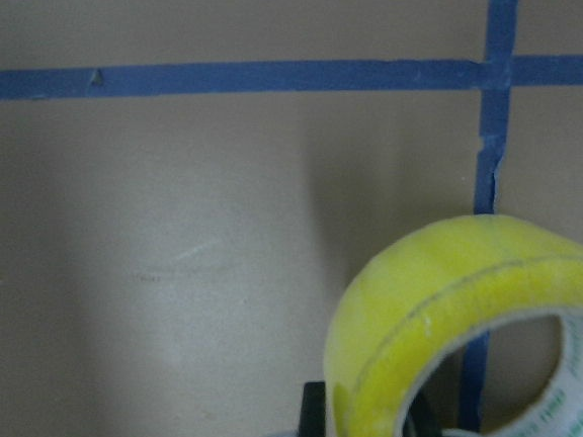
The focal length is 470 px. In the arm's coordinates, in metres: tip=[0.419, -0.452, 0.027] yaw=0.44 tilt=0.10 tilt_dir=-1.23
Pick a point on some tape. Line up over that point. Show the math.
Tape: pixel (469, 276)
Spot straight below the gripper: (361, 412)
Gap right in the image ≈ 0.030 m
Gap up in the image ≈ 0.053 m
Image right, in the arm's axes = (cos(yaw), sin(yaw)) = (cos(0.44), sin(0.44)) = (0.905, 0.426)
Image up, in the arm's axes = (-sin(yaw), cos(yaw)) = (-0.426, 0.905)
Move = gap right × image right + gap up × image up = 0.030 × (0.905, 0.426) + 0.053 × (-0.426, 0.905) = (0.005, 0.061) m
Goal = tip + move = (0.419, -0.452) + (0.005, 0.061) = (0.424, -0.391) m
Distance to move = √(0.005² + 0.061²) = 0.061 m
Already lined up (within 0.02 m)? 0.061 ≥ 0.02, so no
